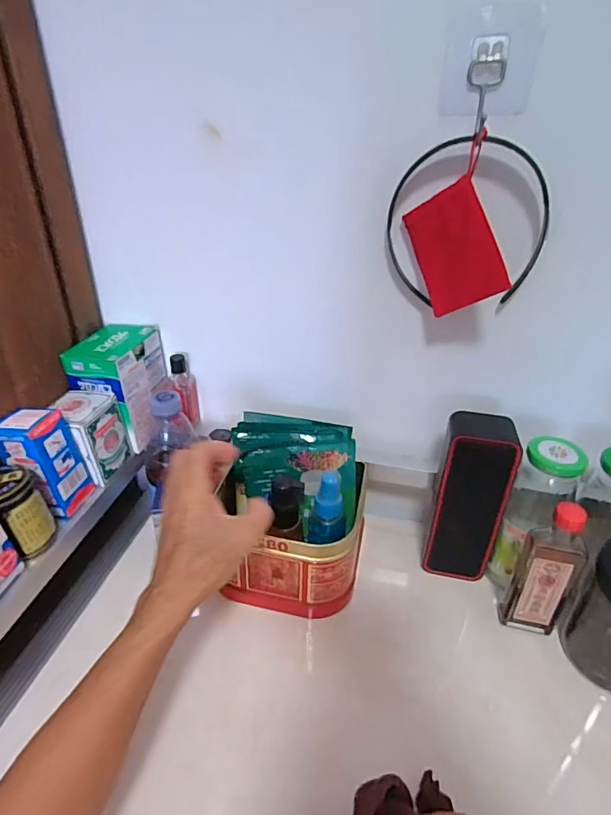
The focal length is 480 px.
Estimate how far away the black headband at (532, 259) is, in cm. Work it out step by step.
Edge pixels: (500, 137), (500, 305)
Real size ~ 14.1 cm
Apparent size = 305 - 137 = 168 px
Depth = focal length * real size / apparent size = 480 * 14.1 / 168 = 40.3 cm
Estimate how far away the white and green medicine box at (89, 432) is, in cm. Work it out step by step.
Edge pixels: (67, 391), (114, 474)
Real size ~ 9.5 cm
Apparent size = sqrt((114 - 67)**2 + (474 - 391)**2) = 95 px
Depth = focal length * real size / apparent size = 480 * 9.5 / 95 = 48.0 cm
